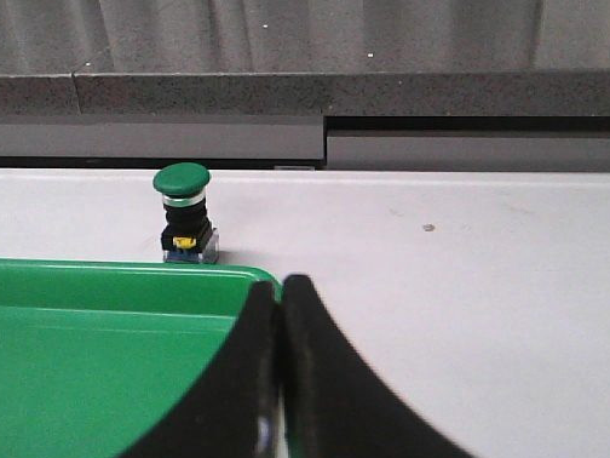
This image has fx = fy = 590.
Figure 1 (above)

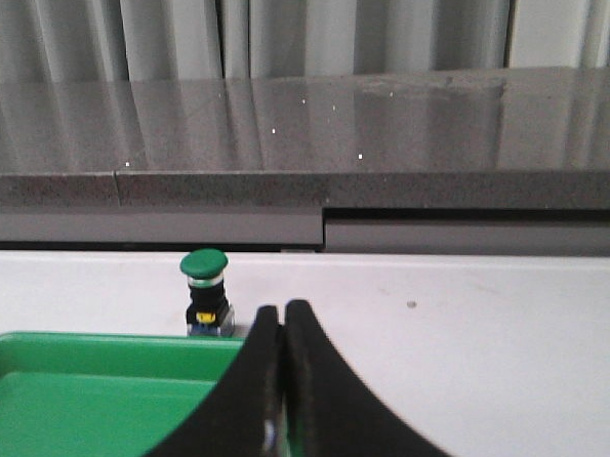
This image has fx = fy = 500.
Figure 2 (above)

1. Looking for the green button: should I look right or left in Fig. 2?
Left.
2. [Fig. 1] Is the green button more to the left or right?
Left.
